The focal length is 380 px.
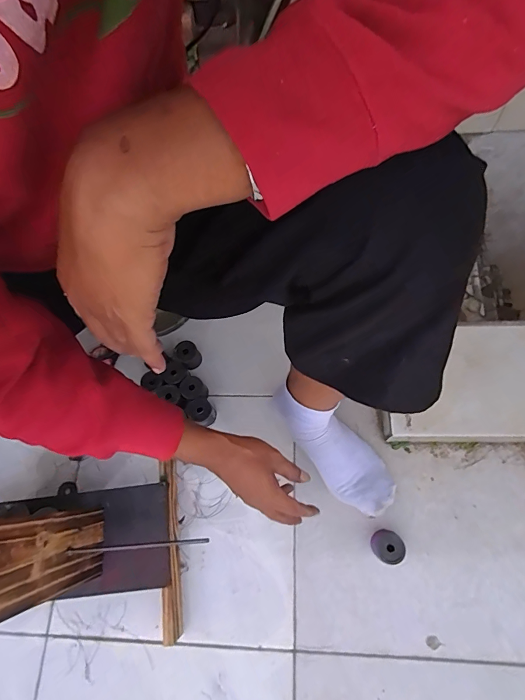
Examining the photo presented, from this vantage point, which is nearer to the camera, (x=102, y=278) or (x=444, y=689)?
(x=102, y=278)

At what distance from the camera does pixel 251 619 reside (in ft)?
1.980

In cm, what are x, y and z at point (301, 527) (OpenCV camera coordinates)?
(6.5, 29.9, 64.7)

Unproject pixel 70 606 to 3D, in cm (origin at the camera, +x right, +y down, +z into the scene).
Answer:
(-31.5, 42.1, 62.9)

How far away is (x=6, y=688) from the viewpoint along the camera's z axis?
0.599 m

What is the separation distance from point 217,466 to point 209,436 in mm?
42

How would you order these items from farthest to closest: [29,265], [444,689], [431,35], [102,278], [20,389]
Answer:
[444,689], [29,265], [20,389], [102,278], [431,35]

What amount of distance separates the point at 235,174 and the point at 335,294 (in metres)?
0.154

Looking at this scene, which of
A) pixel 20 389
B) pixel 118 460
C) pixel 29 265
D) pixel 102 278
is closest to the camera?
pixel 102 278

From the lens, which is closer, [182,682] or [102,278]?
[102,278]

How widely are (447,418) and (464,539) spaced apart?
0.641ft

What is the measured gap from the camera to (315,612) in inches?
23.83

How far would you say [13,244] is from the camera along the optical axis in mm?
362

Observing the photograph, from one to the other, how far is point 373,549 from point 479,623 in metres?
0.183

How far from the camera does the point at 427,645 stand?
0.578 m

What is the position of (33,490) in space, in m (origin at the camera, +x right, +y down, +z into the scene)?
(-0.445, 0.273, 0.746)

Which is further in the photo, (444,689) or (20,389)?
(444,689)

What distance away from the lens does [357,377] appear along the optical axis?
383mm

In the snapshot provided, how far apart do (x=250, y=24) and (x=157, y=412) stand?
1.163 metres

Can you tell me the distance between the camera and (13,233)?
0.344 metres

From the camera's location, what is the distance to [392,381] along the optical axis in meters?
0.349

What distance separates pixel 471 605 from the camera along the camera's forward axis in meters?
0.591

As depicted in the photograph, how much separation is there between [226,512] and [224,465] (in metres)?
0.244
